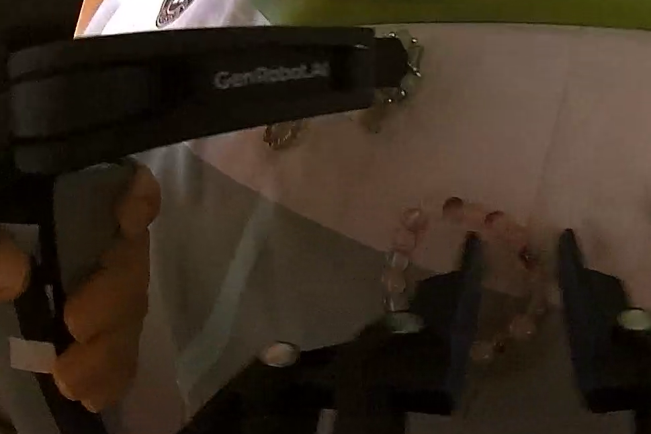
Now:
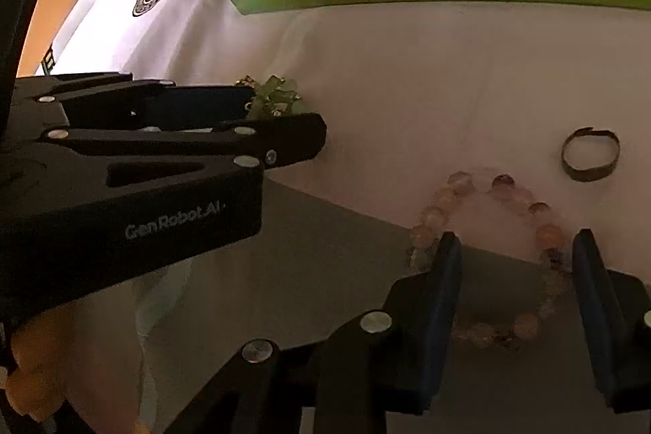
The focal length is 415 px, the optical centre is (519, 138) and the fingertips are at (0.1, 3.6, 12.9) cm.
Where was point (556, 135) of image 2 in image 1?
[646, 183]
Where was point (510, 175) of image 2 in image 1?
[595, 222]
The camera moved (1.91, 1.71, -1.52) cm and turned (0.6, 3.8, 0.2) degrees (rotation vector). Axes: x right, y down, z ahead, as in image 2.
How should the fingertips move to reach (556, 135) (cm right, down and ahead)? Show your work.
Match in image 1: (646, 183)
Lens distortion: small
Corrected for the turn = (646, 183) rotated by (-0.6, -3.8, -0.2) degrees = (617, 186)
Parallax in x = 617 − 556 = 61 px
Pixels from centre = 617 − 519 = 98 px
Depth = (focal length × move right − pixels from centre × move ahead) / parallax = (415 × 1.91 − 98 × (-1.52)) / 61 = (792.65 − (-148.96)) / 61 = 941.61 / 61 = 15.4 cm
Right of the camera = (x − centre x) × depth / focal length = (556 − 519) × 15.4 / 415 = 1.4 cm
Down from the camera = (y − centre y) × depth / focal length = (135 − 138) × 15.4 / 415 = -0.1 cm
Offset = (right, down, depth) − fingertips = (1.4, -0.1, 15.4) − (0.1, 3.6, 12.9) = (1.3, -3.7, 2.5) cm
Between the fingers? no
